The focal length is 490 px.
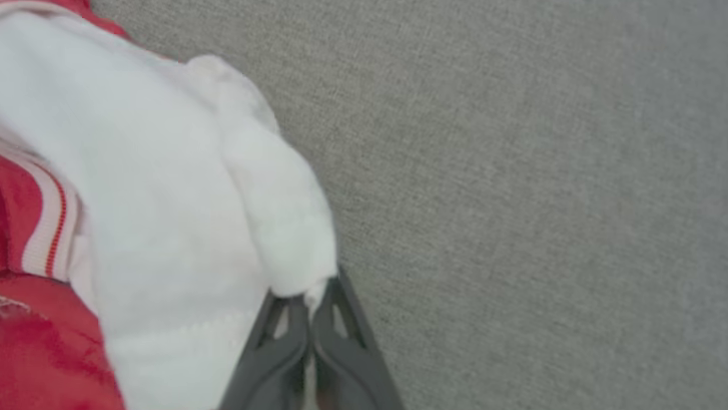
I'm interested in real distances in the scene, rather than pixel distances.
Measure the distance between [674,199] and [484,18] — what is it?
0.11 meters

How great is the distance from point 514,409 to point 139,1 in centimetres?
20.5

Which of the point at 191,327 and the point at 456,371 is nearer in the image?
the point at 191,327

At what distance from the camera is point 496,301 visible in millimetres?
180

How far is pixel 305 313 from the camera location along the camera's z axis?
87 millimetres

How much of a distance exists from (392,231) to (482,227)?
3.4 cm

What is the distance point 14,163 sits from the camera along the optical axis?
133 millimetres

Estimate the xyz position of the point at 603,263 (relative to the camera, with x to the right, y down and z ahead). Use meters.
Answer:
(0.090, 0.022, 0.194)

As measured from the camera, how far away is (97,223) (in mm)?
99

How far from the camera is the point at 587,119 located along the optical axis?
214 millimetres

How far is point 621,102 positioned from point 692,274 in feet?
0.25

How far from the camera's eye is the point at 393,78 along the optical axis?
199 millimetres

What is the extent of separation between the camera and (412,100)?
0.647 feet

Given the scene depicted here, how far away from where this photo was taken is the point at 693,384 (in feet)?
0.61

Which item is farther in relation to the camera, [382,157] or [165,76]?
[382,157]

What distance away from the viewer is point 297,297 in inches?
3.54

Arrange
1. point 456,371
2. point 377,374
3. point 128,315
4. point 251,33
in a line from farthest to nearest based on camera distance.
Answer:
point 251,33, point 456,371, point 128,315, point 377,374

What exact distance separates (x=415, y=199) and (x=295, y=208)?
0.10 meters

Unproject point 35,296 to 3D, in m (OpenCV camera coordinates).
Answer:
(-0.100, 0.027, 0.136)

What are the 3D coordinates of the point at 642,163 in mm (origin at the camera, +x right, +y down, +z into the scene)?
(112, -16, 213)

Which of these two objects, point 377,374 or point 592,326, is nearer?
point 377,374

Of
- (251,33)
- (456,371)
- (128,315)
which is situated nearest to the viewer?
(128,315)

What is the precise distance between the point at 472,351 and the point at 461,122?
0.09 metres
